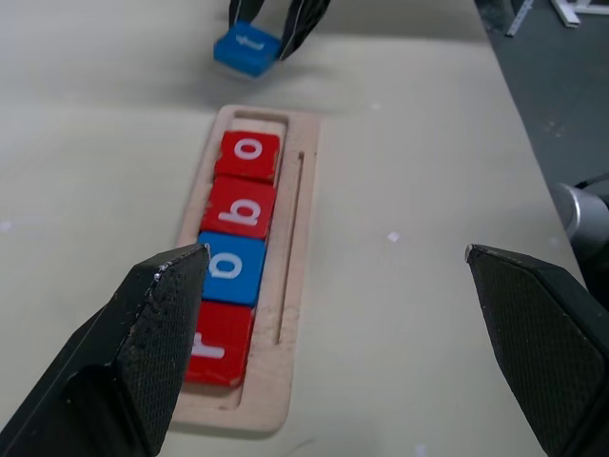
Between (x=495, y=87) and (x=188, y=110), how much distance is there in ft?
0.657

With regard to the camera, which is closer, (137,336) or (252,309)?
(137,336)

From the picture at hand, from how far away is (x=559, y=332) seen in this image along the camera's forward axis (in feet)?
0.216

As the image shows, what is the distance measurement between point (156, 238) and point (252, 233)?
0.046 metres

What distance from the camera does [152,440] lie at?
0.067m

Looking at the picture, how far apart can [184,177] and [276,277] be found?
2.96 inches

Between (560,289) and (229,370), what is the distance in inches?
4.49

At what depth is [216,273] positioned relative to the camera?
16.1 centimetres

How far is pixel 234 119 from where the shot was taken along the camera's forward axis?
219 mm

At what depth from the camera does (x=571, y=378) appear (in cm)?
6.3

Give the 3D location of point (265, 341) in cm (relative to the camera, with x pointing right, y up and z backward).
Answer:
(-1.5, -4.5, -15.1)

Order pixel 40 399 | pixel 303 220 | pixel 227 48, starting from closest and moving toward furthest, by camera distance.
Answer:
pixel 40 399 < pixel 303 220 < pixel 227 48

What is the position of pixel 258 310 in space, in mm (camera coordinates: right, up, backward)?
(-19, -34, -158)

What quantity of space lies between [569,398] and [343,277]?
0.360 ft

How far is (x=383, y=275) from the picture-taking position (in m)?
0.171

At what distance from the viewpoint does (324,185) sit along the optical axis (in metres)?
0.195

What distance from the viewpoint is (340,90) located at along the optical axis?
0.766 ft

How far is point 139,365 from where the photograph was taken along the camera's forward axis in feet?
0.205

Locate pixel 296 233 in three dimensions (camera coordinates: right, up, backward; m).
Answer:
(-0.004, -0.002, -0.176)

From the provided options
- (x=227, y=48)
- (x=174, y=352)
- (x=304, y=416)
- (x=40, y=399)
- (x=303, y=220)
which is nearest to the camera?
(x=40, y=399)

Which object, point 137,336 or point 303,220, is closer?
point 137,336

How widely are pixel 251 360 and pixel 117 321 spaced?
9.3cm

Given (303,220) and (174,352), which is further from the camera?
(303,220)
